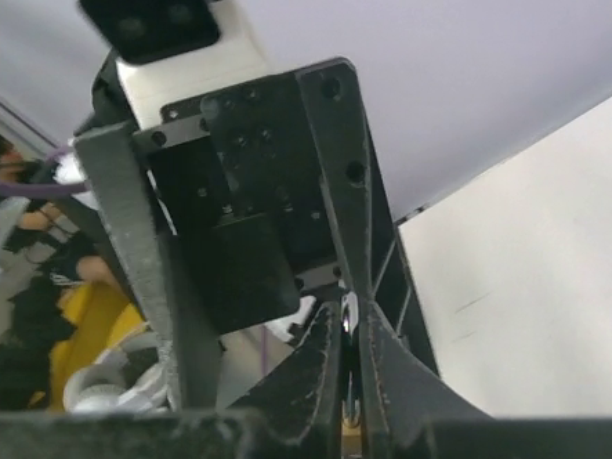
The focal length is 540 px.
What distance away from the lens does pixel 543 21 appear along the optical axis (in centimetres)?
71.5

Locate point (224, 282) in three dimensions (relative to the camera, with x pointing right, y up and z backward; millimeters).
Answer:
(-31, -21, -211)

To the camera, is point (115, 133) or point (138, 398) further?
point (138, 398)

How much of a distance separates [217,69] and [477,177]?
636mm

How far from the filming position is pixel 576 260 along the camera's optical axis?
1.887 ft

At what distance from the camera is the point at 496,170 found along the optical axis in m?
0.76

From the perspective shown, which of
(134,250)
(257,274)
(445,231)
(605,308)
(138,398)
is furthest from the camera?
(138,398)

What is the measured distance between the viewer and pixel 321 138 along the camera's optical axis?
196 mm

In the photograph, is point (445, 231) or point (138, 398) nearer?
point (445, 231)

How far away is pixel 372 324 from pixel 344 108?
0.10m

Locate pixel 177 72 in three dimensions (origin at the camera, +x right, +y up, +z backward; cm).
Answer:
(-4.8, 6.0, -21.3)

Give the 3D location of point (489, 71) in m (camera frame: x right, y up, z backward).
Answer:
(0.264, 0.227, -0.758)

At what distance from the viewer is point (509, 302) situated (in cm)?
60.1

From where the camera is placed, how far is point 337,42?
72.9cm

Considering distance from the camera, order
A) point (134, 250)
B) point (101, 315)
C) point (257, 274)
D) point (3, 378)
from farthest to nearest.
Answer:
point (101, 315) > point (3, 378) > point (257, 274) > point (134, 250)

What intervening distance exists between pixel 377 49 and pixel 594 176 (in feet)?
1.15

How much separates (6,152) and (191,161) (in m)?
2.54

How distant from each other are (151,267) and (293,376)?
108mm

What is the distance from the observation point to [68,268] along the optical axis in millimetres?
2763

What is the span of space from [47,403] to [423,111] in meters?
2.01

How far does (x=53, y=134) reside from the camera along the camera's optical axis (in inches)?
30.82

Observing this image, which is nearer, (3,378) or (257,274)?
(257,274)

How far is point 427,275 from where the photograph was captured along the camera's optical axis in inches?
28.21
